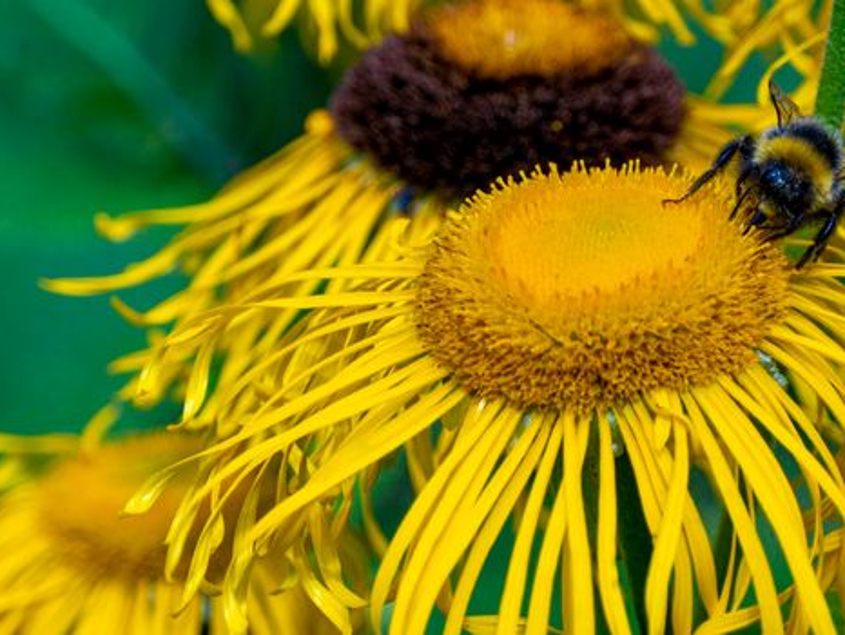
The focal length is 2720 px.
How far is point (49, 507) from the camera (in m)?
0.223
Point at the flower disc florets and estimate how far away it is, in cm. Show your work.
Pixel: (595, 287)
Opposite edges: (421, 298), (787, 276)
Apparent size = √((787 − 421)² + (298 − 276)²) = 367 px
Actual size ≈ 2.5 cm
Distance from the camera = focal length × actual size / apparent size = 2720 × 2.5 / 367 = 18.5 cm
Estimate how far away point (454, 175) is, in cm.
23.0
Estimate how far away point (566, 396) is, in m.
0.181
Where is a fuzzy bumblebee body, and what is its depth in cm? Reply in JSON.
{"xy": [789, 176], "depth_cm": 19.2}
